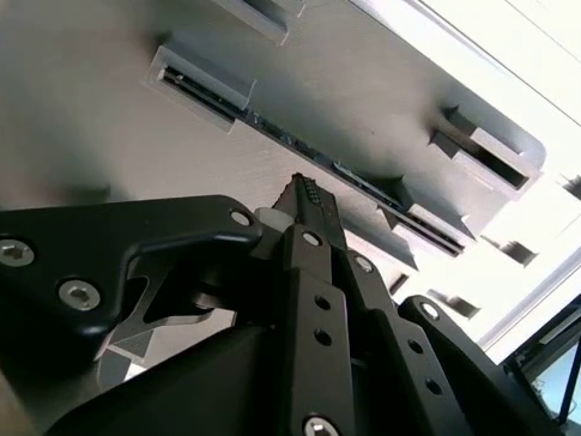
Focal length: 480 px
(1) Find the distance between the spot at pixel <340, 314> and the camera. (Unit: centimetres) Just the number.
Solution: 9.7
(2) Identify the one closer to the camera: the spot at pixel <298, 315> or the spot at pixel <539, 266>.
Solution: spot at pixel <298, 315>
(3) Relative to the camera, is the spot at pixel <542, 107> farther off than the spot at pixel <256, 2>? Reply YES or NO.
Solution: YES.
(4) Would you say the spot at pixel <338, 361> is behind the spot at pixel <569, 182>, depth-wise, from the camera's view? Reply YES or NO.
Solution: NO.
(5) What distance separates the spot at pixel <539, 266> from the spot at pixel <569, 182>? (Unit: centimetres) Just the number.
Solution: 4.5
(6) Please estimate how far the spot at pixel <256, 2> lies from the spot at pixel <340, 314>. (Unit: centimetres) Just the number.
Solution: 11.3
